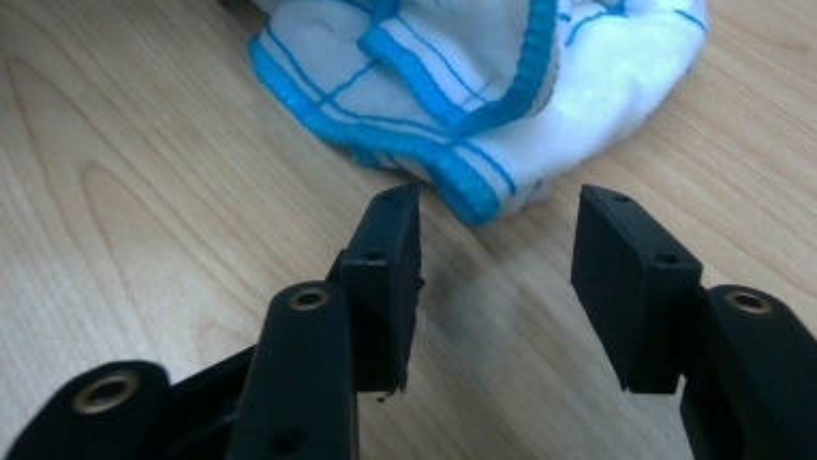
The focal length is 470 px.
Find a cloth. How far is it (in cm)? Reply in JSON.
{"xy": [473, 60], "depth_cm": 11.3}
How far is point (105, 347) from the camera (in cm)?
10.4
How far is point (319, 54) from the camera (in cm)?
12.9
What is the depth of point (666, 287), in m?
0.068
